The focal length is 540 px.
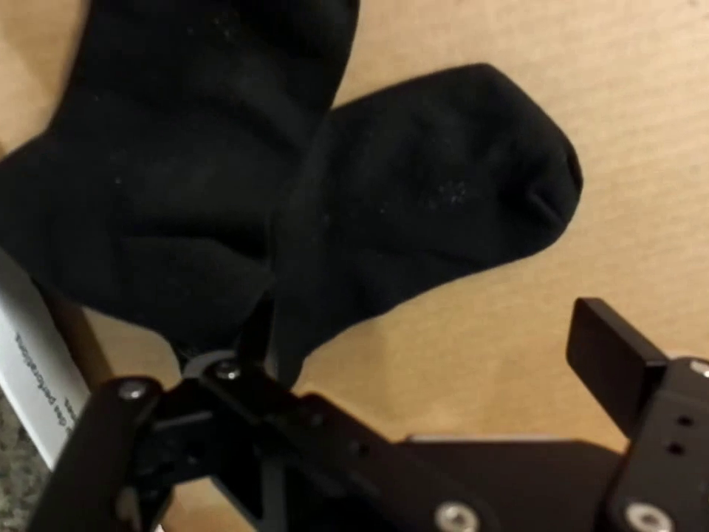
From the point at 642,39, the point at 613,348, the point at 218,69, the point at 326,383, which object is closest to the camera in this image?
the point at 613,348

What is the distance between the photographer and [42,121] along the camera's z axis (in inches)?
6.91

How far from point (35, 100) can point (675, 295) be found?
0.260 meters

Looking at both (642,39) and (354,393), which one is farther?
(354,393)

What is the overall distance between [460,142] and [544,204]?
3.9cm

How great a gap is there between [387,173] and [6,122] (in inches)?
5.05

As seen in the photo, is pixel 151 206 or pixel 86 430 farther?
pixel 151 206

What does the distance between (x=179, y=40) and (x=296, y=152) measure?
49mm

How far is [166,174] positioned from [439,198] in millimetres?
93

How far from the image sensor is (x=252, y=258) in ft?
0.551

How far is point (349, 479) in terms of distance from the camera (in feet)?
0.259

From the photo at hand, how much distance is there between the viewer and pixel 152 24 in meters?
0.161

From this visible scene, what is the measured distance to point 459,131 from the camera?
0.188 meters

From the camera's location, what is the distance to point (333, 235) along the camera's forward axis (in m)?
0.192

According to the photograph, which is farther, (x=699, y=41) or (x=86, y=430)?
(x=699, y=41)

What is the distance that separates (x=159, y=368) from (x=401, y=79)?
0.146 meters

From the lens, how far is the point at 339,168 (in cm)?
18.6

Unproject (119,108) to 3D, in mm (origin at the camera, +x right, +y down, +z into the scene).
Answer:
(-73, -49, 165)

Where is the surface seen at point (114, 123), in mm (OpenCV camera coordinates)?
(-75, -44, 165)

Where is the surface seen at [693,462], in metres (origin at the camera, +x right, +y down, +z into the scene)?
(0.051, 0.030, 0.085)

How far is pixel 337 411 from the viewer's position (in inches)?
3.74

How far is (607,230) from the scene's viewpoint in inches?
8.77

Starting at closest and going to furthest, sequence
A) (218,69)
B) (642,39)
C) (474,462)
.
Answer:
1. (474,462)
2. (218,69)
3. (642,39)
